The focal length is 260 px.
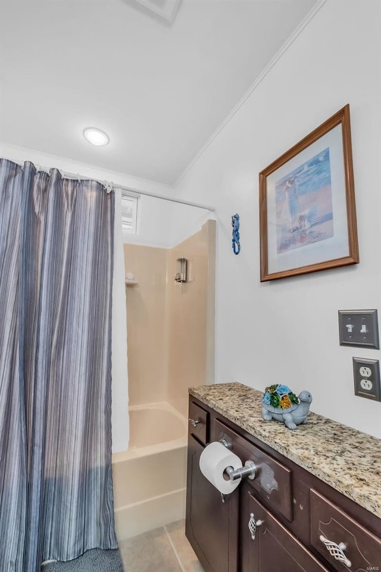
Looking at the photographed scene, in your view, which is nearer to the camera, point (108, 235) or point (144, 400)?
point (108, 235)

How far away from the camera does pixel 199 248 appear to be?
202cm

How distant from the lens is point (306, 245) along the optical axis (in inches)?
44.8

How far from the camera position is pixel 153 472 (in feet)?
5.15

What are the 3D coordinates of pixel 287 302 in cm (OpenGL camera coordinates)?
(46, -8, -123)

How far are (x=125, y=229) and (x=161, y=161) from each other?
2.37 ft

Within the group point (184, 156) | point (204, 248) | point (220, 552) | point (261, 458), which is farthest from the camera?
point (184, 156)

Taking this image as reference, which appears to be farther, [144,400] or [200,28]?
[144,400]

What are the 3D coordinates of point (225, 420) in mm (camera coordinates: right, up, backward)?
(144, -555, -1079)

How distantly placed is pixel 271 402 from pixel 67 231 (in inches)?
51.3

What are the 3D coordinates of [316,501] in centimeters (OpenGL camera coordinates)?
(32, -55, -66)

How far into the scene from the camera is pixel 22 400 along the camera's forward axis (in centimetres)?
123

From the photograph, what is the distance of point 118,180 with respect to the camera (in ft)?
8.32

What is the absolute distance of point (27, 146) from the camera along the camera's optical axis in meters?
2.13

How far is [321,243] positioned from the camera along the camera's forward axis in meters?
1.06

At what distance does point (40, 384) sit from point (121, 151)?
1867 mm

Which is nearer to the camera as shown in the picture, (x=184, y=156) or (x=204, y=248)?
(x=204, y=248)

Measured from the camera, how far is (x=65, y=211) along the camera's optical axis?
4.78 ft

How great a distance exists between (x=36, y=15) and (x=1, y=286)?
4.26 ft

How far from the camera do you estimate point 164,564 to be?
1314 mm

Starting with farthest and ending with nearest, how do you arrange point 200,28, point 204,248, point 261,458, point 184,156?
point 184,156, point 204,248, point 200,28, point 261,458

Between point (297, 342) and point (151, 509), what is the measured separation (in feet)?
4.39

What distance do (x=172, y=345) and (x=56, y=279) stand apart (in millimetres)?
1385
